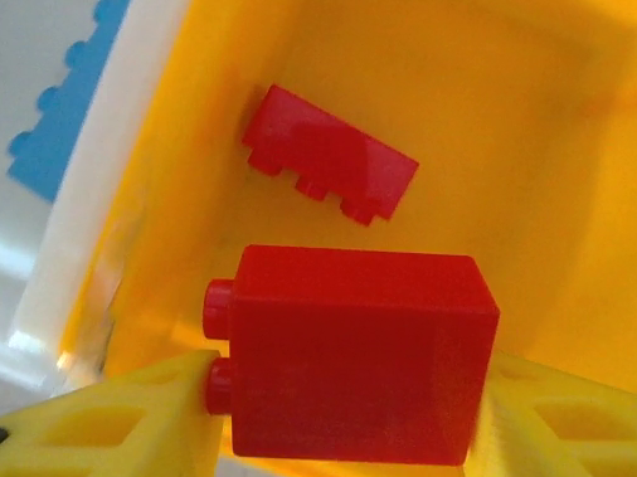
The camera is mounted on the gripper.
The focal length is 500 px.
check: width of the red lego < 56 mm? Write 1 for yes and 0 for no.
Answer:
1
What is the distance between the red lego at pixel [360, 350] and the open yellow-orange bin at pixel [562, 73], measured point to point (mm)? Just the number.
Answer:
136
